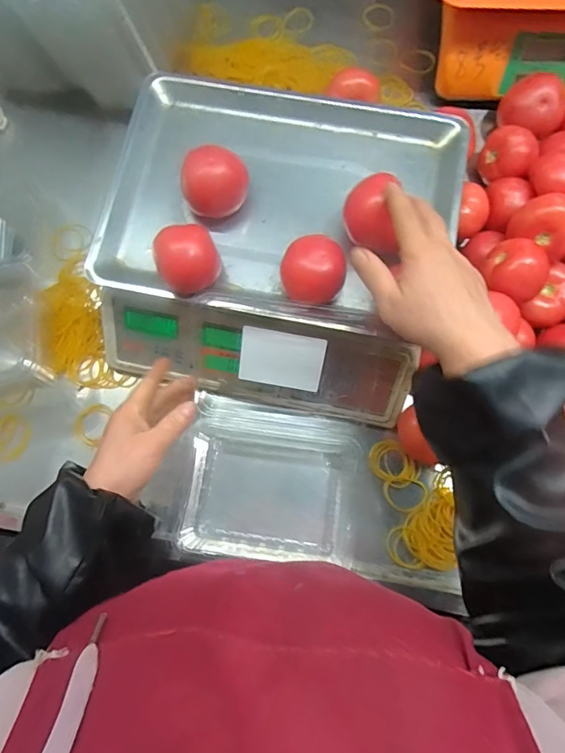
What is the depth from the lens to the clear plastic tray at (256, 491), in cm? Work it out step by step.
Edges: (192, 441), (356, 464)
Real size across the line of sight ≈ 17.8 cm
Apparent size = √((356 - 192)² + (464 - 441)²) = 166 px
Focal length ≈ 450 px
Depth = focal length · real size / apparent size = 450 · 17.8 / 166 = 48.3 cm
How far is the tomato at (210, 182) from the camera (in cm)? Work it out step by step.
Edges: (214, 145), (214, 220)
Real size across the line of sight ≈ 7.1 cm
Apparent size = 220 - 145 = 75 px
Depth = focal length · real size / apparent size = 450 · 7.1 / 75 = 42.6 cm
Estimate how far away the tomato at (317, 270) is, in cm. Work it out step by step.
Edges: (313, 234), (313, 305)
Real size across the line of sight ≈ 6.4 cm
Apparent size = 305 - 234 = 71 px
Depth = focal length · real size / apparent size = 450 · 6.4 / 71 = 40.6 cm
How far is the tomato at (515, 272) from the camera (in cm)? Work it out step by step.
Edges: (488, 254), (545, 284)
Real size across the line of sight ≈ 6.5 cm
Apparent size = √((545 - 488)² + (284 - 254)²) = 64 px
Depth = focal length · real size / apparent size = 450 · 6.5 / 64 = 45.7 cm
